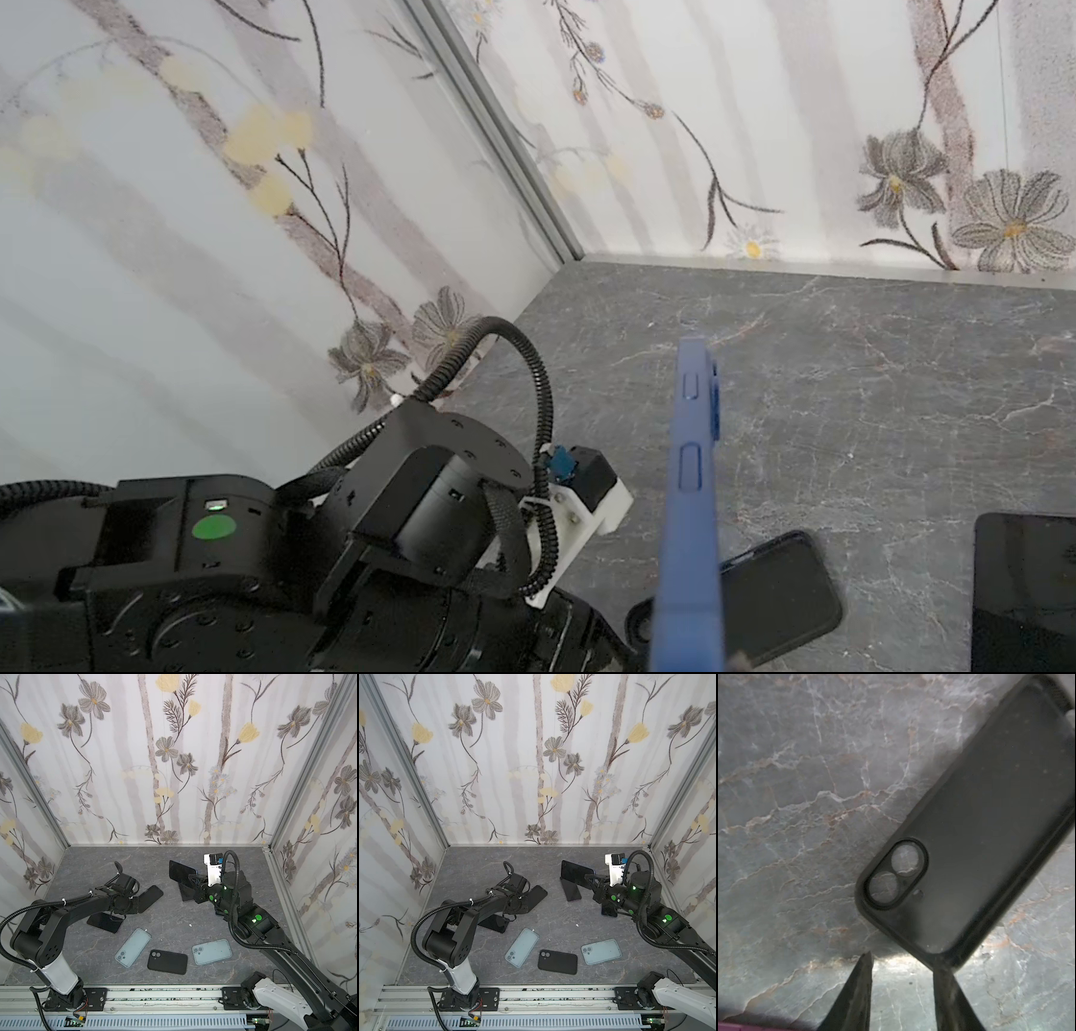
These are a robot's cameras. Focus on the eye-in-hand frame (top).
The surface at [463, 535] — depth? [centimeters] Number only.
32.2
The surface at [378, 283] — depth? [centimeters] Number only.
83.8
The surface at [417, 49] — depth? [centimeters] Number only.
83.0
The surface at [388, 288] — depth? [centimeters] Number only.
84.5
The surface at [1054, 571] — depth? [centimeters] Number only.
32.5
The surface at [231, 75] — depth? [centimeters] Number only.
72.8
